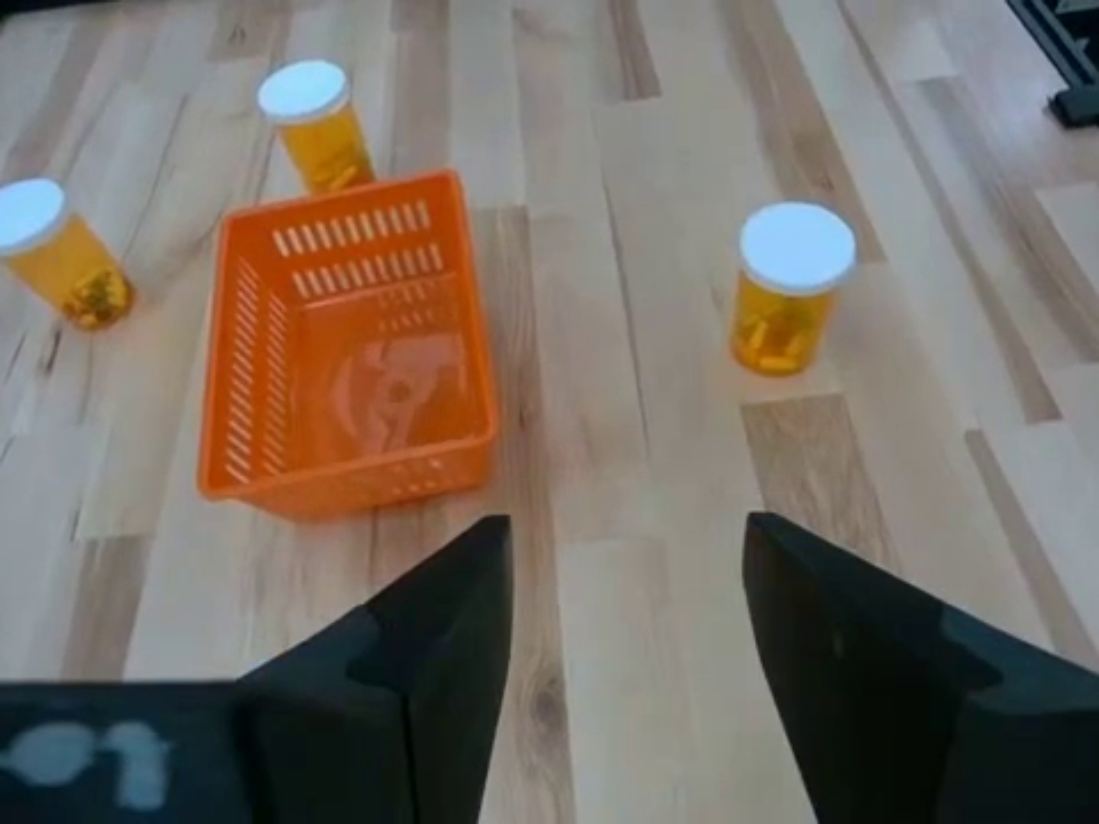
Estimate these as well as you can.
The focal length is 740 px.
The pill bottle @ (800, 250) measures 0.037 m across.
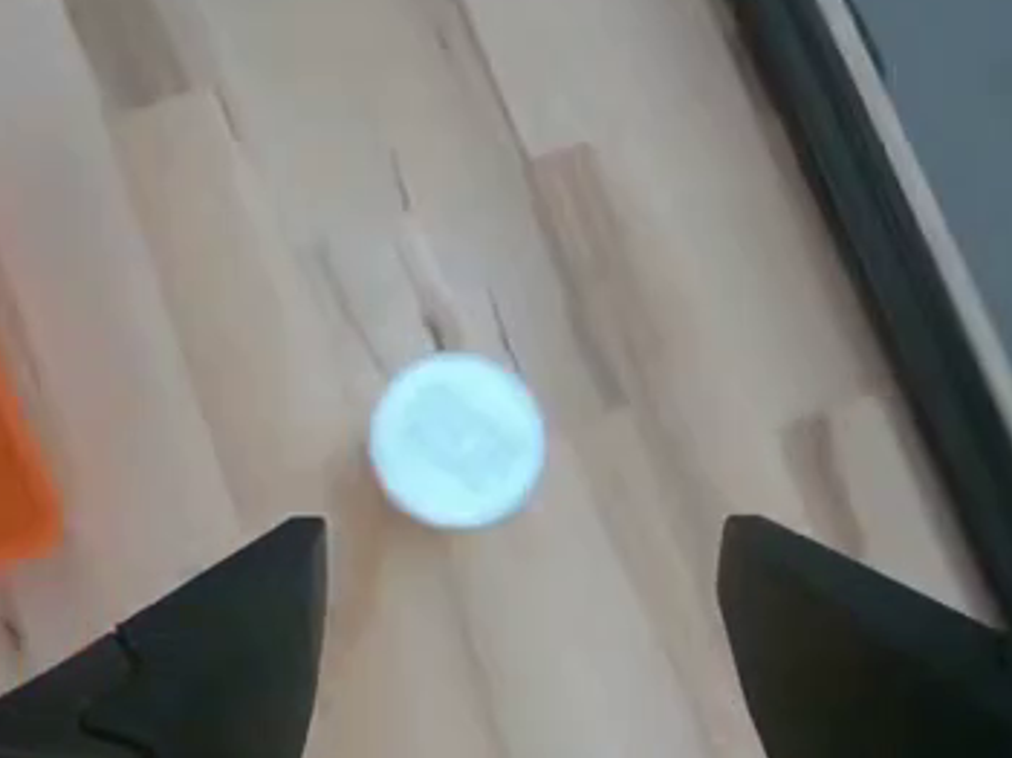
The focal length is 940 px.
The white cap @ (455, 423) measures 0.044 m across.
